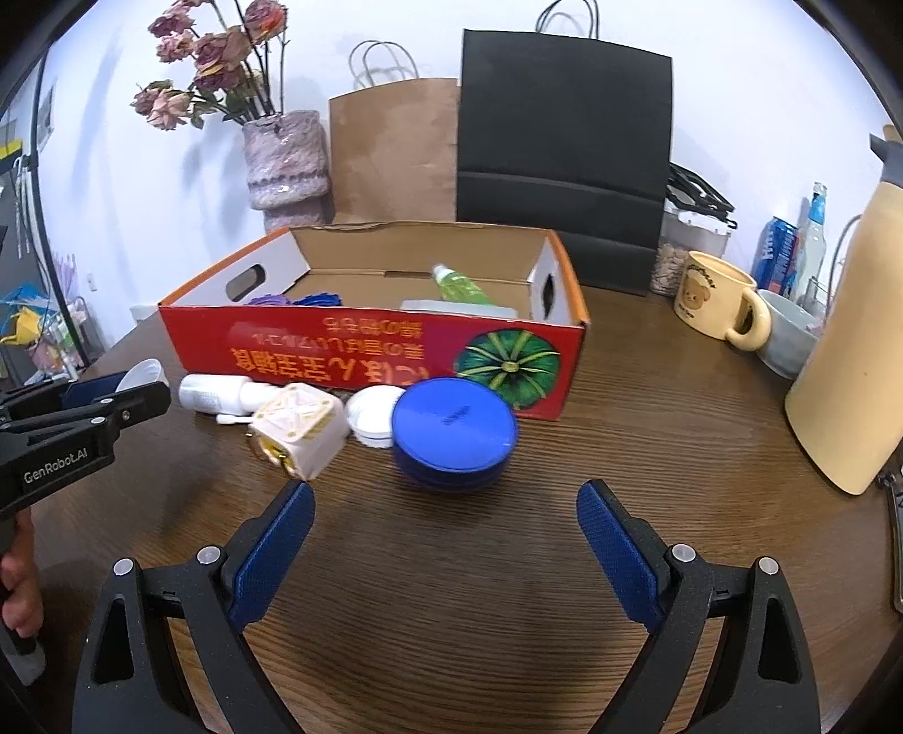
How wide does the hand have to open to take the blue lid? Round it. Answer: 6 cm
Camera-to-red cardboard box range? Round it. Answer: 20 cm
Along the viewing direction, how far away is the blue lid? Round it. Answer: 17 cm
Give me the depth of the yellow bear mug. Round it. Answer: 29 cm
